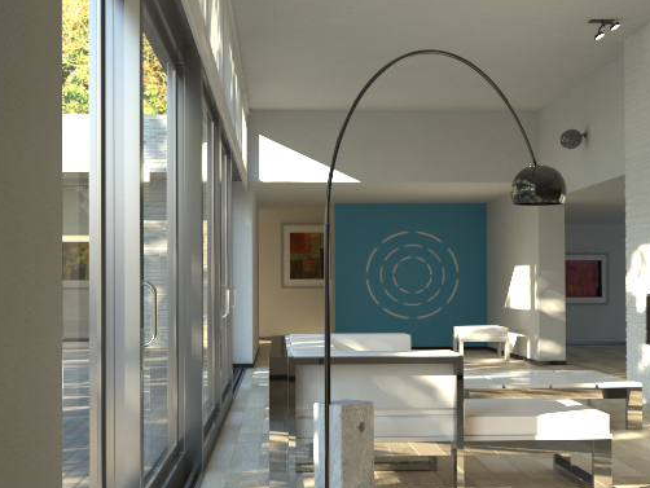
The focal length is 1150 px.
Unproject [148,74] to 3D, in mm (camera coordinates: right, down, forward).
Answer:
(-715, -687, 4693)

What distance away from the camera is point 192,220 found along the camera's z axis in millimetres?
5913

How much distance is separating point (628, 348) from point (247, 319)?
17.2ft

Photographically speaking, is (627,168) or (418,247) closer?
(627,168)

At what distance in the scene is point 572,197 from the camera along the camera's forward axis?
12.9 metres

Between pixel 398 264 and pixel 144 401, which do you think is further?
pixel 398 264

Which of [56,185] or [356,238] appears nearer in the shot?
[56,185]

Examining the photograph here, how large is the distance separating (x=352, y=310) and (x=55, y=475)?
49.4ft

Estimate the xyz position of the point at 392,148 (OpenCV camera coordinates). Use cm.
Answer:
(81, -114, 1369)

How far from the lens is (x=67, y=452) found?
335 centimetres

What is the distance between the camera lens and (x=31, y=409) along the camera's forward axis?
182cm

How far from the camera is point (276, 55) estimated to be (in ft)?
34.2

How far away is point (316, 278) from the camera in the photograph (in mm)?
20865

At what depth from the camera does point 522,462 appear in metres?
6.12

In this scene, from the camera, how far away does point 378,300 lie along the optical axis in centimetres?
1705

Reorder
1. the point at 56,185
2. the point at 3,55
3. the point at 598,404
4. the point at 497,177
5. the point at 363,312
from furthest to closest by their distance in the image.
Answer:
the point at 363,312
the point at 497,177
the point at 598,404
the point at 56,185
the point at 3,55

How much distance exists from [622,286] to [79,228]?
15.8m

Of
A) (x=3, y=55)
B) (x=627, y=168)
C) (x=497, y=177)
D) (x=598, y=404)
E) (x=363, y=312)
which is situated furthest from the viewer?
(x=363, y=312)

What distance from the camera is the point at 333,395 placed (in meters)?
5.10

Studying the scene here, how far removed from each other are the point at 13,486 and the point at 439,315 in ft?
51.0

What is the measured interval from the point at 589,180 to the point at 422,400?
6855 mm

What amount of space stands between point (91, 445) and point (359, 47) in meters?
6.84

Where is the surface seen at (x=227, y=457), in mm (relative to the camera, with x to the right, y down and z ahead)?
(-545, 1193, 6402)
